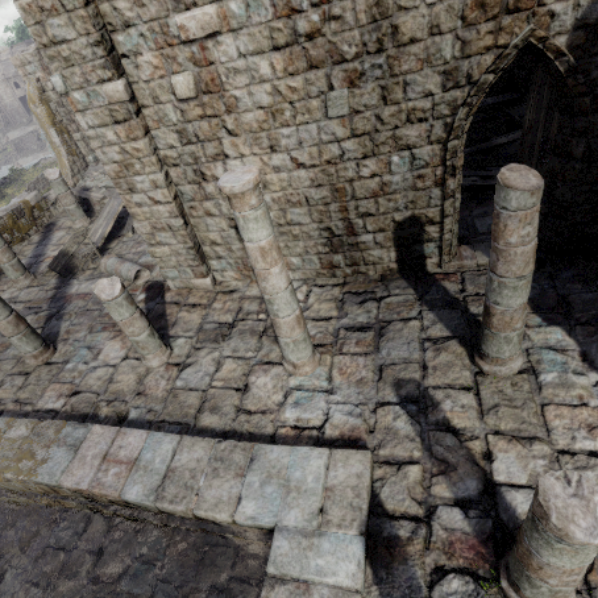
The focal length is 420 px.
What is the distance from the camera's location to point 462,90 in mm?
7414

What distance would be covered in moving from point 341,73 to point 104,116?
458 centimetres

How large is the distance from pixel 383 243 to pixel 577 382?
14.7 ft

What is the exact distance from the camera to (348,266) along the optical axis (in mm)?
10117

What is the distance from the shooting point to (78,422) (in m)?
7.93

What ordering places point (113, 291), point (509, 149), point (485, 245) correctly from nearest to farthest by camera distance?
point (113, 291), point (485, 245), point (509, 149)

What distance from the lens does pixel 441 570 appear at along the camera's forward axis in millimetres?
5136

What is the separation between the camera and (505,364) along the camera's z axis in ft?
23.1

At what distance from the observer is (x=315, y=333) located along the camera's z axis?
29.4ft

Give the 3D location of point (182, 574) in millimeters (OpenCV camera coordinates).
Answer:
(-1751, 4149, 5922)

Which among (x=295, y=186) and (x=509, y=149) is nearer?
(x=295, y=186)

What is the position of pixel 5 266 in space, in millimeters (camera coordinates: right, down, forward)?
(-9585, -1030, 13268)

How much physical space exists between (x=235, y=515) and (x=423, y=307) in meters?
5.43

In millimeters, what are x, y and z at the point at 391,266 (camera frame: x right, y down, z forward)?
(2099, -700, 9914)

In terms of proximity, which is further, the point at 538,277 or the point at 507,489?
the point at 538,277

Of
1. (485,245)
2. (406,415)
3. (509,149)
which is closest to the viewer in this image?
(406,415)

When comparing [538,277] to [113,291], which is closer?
[113,291]

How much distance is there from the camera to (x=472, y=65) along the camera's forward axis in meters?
7.17

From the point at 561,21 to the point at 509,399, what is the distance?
18.3 feet

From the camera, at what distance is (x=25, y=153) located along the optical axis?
193ft

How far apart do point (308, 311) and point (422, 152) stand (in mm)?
3885

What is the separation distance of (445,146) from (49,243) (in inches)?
584

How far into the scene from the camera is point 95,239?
14.4 m
